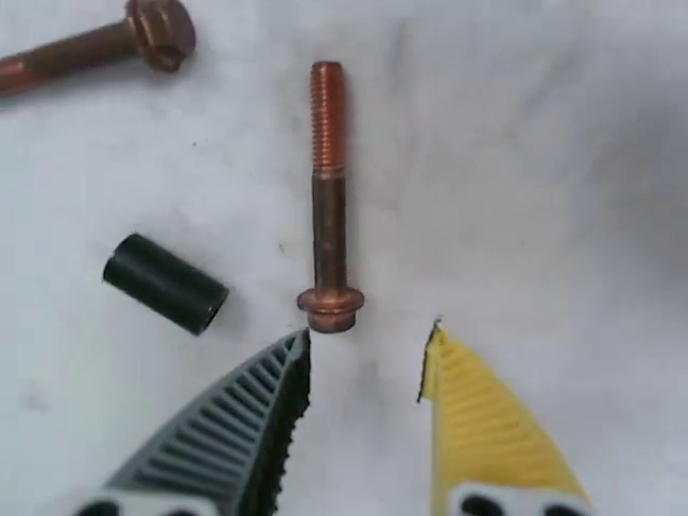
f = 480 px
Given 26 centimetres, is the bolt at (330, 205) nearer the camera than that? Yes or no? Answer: Yes
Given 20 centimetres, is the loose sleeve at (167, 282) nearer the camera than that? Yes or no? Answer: Yes
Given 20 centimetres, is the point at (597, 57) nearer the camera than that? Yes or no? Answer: Yes
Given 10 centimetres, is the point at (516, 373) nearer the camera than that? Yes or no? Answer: No
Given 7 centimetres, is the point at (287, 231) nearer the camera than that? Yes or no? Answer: No
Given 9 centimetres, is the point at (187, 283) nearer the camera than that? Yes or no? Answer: No
